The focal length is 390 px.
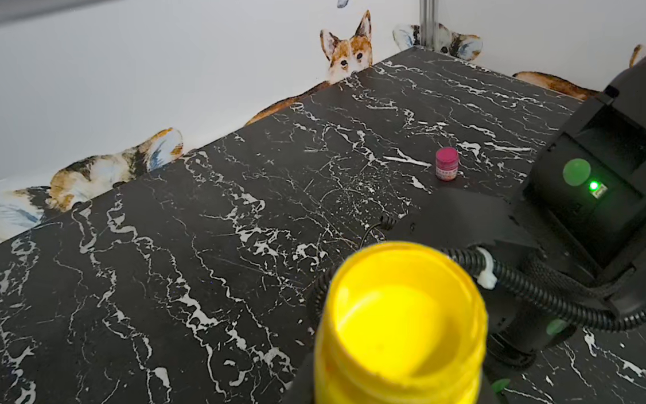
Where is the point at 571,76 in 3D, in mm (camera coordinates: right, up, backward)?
(517, 245, -706)

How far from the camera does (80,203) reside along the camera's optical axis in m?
0.678

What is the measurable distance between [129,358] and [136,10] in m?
0.450

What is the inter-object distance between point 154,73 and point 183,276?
32.8 centimetres

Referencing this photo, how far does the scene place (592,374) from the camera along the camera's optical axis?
33.9 centimetres

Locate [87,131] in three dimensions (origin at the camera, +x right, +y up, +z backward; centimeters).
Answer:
(-34.5, 10.4, -64.6)

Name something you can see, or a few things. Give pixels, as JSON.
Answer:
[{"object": "yellow paint jar", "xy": [397, 368]}]

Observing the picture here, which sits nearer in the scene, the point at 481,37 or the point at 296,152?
the point at 296,152

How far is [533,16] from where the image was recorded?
0.712m

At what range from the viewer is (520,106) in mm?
662

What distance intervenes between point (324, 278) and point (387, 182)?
175 millimetres

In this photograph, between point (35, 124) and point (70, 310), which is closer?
point (70, 310)

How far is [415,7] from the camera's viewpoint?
0.898 m

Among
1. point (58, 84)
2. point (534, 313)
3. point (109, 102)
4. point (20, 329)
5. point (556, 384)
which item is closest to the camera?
point (534, 313)

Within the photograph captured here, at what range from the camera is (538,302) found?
17.4 centimetres

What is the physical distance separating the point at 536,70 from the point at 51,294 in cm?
89.2

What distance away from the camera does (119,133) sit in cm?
67.1

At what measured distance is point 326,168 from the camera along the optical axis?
61.3cm
